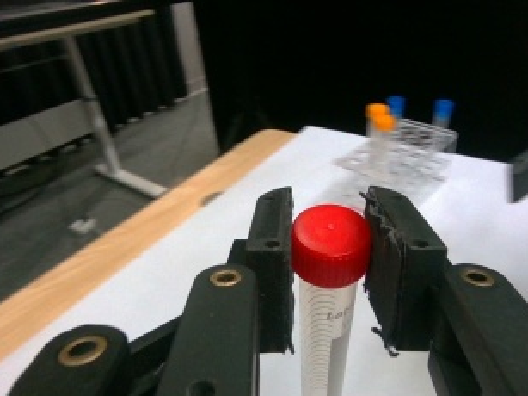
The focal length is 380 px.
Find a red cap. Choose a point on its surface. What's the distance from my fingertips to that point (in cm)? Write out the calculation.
Where the fingertips would meet: pixel (325, 232), depth ≈ 11.4 cm
Red cap: pixel (331, 229), depth ≈ 9.1 cm
Forward = object depth - fingertip depth = 9.1 - 11.4 = -2.3 cm
Right of the fingertips ≈ -0.1 cm
Down from the fingertips ≈ -0.2 cm
Straight-line distance = √(forward² + right² + down²) = √((-2.3)² + (-0.1)² + (-0.2)²) = 2.3 cm
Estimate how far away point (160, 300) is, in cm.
36.8
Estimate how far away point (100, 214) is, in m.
1.594
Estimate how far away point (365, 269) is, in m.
0.092
